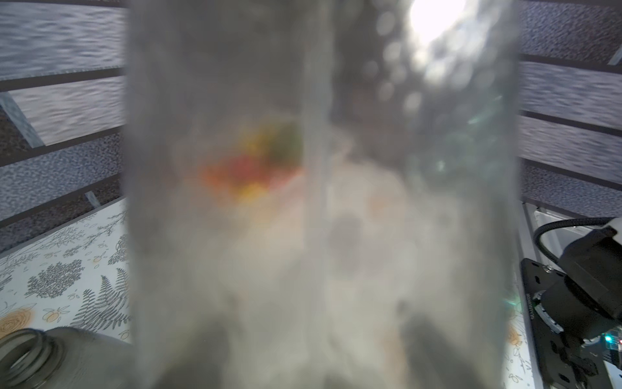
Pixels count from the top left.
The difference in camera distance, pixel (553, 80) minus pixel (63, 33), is 85 mm.
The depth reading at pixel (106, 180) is 445 mm.
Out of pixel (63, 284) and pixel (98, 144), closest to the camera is pixel (63, 284).
